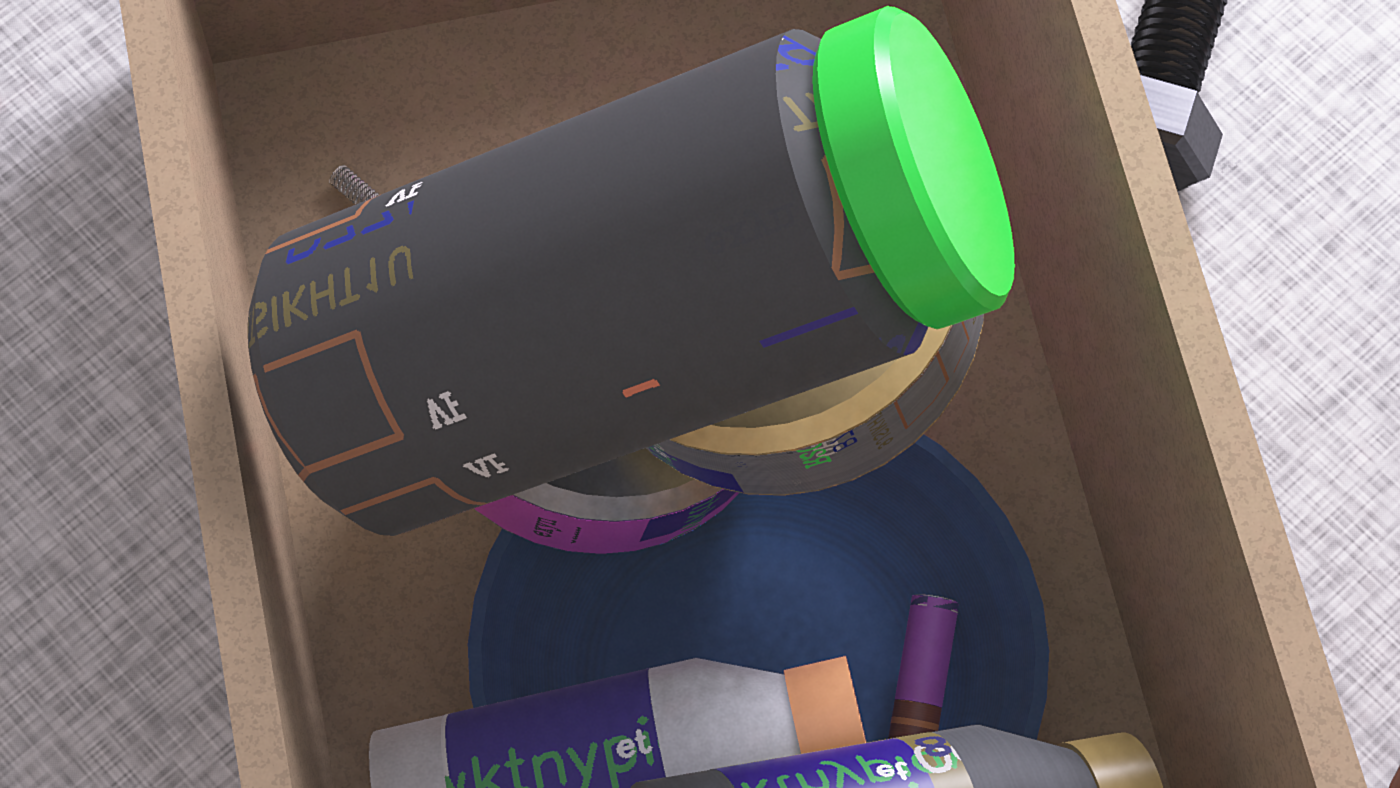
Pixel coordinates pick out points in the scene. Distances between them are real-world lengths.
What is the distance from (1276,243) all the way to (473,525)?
207mm

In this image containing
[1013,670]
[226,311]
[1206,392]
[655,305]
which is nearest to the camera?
[655,305]

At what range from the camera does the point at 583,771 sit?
0.585m

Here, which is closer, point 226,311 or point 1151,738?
point 226,311

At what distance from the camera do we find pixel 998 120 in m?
0.698

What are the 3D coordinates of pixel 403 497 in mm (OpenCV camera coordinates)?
(-56, 20, 554)

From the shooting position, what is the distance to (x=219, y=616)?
547 millimetres

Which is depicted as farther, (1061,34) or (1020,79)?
(1020,79)

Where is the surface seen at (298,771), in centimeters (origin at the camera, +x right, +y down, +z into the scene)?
(-7.6, 7.2, 55.7)

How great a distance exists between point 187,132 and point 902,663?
0.192 meters

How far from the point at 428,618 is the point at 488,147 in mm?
123

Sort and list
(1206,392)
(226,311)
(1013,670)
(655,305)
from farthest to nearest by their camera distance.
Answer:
(1013,670), (226,311), (1206,392), (655,305)

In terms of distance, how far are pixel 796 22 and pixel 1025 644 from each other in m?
0.180

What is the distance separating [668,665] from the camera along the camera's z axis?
23.75 inches

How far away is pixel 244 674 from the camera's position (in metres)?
0.542

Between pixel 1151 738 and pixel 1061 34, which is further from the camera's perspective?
pixel 1151 738

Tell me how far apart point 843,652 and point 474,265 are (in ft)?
0.561

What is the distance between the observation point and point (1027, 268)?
698 mm

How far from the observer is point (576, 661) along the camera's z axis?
660mm

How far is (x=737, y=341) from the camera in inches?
20.55

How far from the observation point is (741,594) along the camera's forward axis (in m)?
0.669

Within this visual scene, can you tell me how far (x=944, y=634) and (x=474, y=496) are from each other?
132 mm

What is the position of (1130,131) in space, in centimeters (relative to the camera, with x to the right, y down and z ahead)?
(8.6, -5.3, 58.9)
